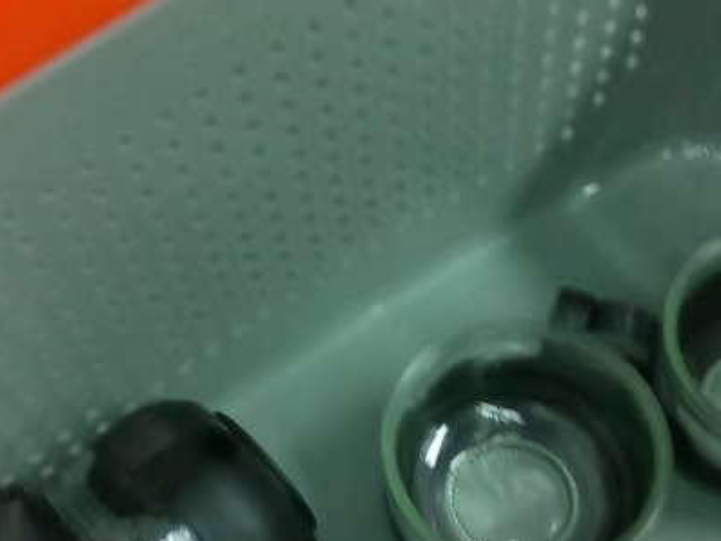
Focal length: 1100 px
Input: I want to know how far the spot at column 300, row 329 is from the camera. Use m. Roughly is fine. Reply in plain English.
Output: Measured from the camera, the spot at column 300, row 329 is 0.35 m away.
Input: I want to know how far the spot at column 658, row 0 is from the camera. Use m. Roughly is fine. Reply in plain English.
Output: Measured from the camera, the spot at column 658, row 0 is 0.33 m away.
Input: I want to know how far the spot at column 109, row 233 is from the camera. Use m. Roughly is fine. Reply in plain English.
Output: Measured from the camera, the spot at column 109, row 233 is 0.26 m away.
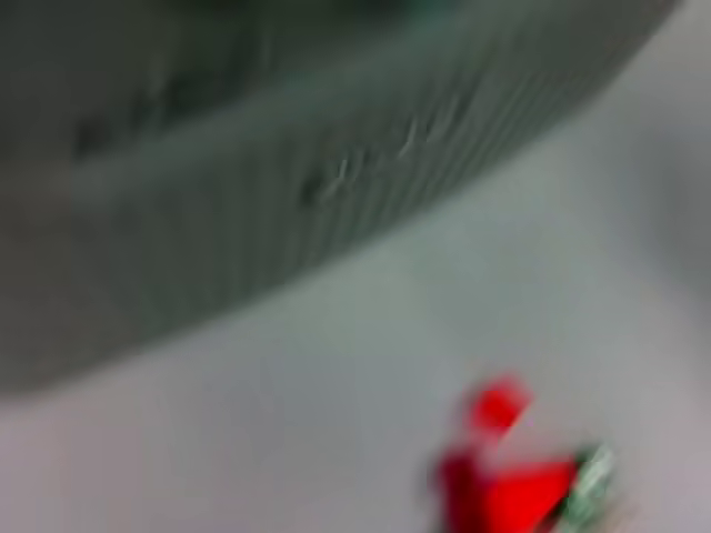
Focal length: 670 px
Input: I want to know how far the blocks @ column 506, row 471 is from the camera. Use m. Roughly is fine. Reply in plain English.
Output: Measured from the camera, the blocks @ column 506, row 471 is 0.28 m away.
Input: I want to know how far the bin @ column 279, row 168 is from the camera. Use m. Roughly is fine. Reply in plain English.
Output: Measured from the camera, the bin @ column 279, row 168 is 0.19 m away.
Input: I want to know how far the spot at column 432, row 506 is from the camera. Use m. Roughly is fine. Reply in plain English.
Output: Measured from the camera, the spot at column 432, row 506 is 0.27 m away.
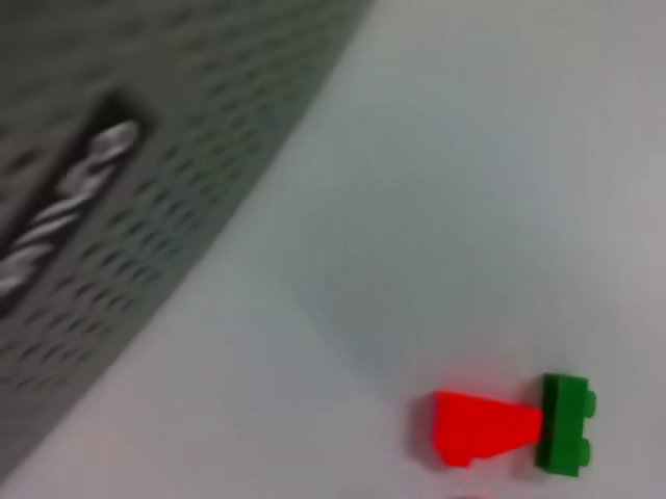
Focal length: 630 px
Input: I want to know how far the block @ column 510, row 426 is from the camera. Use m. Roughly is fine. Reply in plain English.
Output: Measured from the camera, the block @ column 510, row 426 is 0.20 m away.
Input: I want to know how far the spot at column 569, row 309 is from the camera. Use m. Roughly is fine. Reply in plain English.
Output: Measured from the camera, the spot at column 569, row 309 is 0.22 m away.
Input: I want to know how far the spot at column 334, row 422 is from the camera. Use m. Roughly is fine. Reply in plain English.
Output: Measured from the camera, the spot at column 334, row 422 is 0.21 m away.
